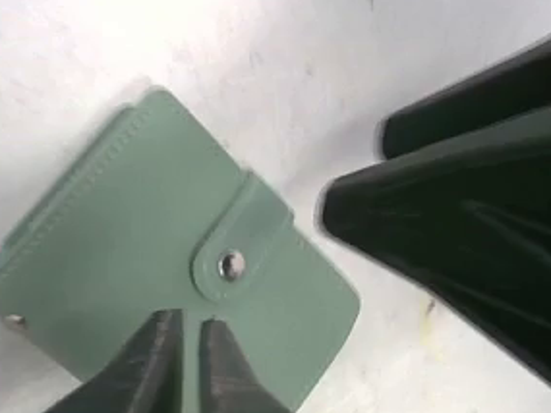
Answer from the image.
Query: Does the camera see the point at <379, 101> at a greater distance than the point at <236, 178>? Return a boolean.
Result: true
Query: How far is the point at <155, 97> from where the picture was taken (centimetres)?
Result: 22.8 centimetres
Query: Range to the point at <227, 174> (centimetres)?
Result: 23.5 centimetres
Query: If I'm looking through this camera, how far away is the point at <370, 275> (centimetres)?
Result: 28.0 centimetres
